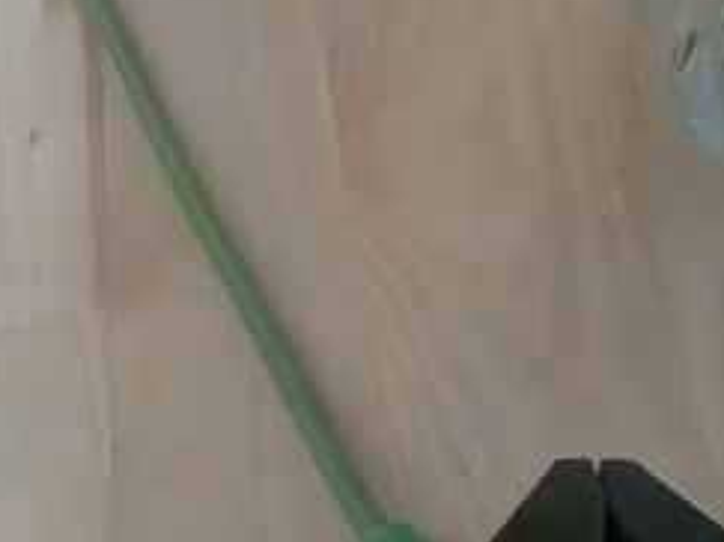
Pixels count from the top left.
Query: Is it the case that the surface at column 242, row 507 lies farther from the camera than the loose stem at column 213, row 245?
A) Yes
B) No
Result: B
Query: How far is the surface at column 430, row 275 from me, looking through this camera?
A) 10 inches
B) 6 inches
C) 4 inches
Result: B
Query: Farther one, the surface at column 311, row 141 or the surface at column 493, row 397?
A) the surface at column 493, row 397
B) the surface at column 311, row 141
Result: B
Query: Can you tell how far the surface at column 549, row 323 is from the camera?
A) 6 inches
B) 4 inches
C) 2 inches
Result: A
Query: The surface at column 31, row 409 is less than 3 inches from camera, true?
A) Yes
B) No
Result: B
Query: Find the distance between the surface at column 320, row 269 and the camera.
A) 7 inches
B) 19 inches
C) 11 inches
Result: A
